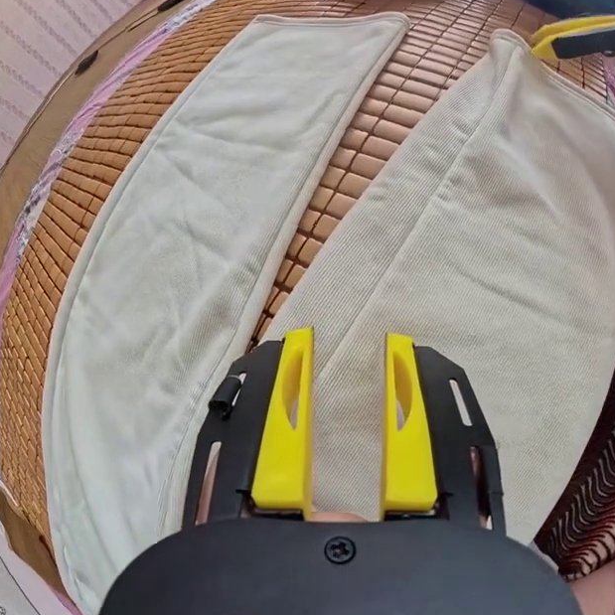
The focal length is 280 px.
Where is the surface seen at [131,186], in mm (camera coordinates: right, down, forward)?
(-233, -158, 313)

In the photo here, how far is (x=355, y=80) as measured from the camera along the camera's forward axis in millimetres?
247

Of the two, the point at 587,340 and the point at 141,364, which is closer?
the point at 587,340

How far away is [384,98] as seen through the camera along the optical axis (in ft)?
0.80

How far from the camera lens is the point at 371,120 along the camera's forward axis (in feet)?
0.80

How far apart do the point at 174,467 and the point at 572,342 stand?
1.149 ft

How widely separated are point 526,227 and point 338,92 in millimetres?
230

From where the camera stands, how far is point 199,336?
240mm

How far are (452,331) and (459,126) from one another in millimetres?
196

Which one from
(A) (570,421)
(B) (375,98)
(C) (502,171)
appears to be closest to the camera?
(A) (570,421)

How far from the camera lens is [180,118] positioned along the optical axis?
31.8 cm

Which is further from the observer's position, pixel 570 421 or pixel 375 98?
pixel 375 98

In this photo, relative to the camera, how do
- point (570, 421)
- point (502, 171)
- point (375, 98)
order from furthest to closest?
point (375, 98), point (502, 171), point (570, 421)

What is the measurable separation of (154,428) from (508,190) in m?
0.38

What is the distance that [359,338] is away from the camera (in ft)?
0.64

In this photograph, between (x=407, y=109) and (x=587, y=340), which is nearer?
(x=587, y=340)

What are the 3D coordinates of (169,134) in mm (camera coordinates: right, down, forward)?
(-191, -230, 316)

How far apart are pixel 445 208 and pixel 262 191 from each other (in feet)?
0.53

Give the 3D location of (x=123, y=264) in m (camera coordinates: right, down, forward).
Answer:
(-0.213, -0.052, 0.289)

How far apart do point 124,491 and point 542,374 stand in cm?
42.3

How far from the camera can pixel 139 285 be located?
0.28m

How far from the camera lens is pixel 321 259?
0.21m

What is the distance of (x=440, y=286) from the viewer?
18.6 cm
